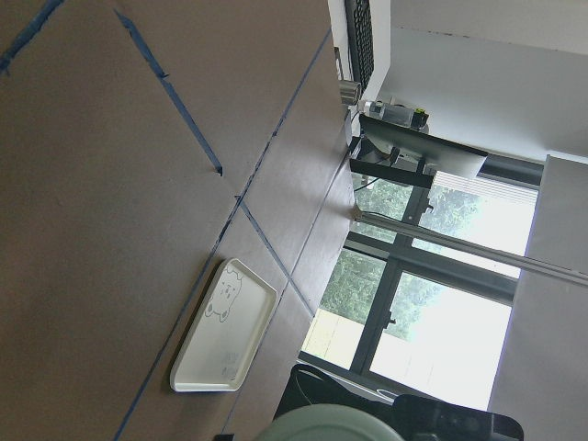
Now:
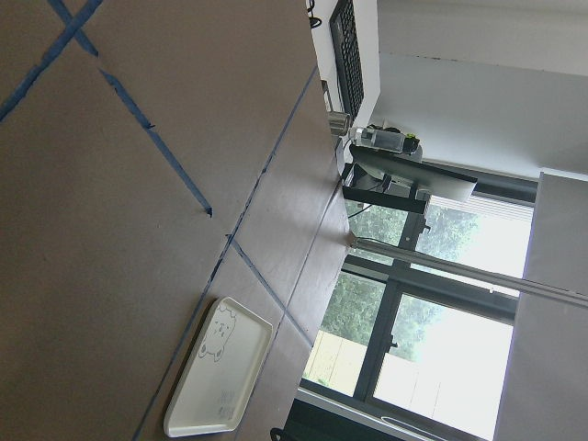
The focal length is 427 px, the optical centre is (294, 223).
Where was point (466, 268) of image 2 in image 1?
[469, 244]
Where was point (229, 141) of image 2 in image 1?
[241, 99]
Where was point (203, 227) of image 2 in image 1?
[213, 186]
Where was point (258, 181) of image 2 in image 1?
[268, 144]
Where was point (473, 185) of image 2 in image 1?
[483, 160]
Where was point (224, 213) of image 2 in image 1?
[234, 174]
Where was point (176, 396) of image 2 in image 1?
[182, 353]
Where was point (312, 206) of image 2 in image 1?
[320, 175]
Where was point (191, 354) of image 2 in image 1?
[197, 312]
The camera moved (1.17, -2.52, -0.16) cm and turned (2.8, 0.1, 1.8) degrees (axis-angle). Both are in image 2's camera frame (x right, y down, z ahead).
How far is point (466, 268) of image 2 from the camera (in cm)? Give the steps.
Same point in image 1: (469, 244)
Lens distortion: small
With the camera's turn undone = (469, 244) rotated by (-2.8, -0.1, -1.8) degrees = (470, 259)
Parallax in y = 259 - 268 = -9 px, too small to triangulate
Depth by eye: about 135.4 cm
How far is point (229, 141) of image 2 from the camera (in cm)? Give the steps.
Same point in image 1: (241, 99)
Lens distortion: small
With the camera's turn undone = (241, 99) rotated by (-2.8, -0.1, -1.8) degrees = (237, 123)
Parallax in y = 123 - 141 = -18 px
Pixels from centre = 123 - 223 = -100 px
Depth = (focal length * move down - pixels from centre * move ahead) / parallax = (427 * (-2.52) - (-100) * (-0.16)) / (-18) = (-1076.04 - 16) / (-18) = -1092.04 / (-18) = 60.7 cm
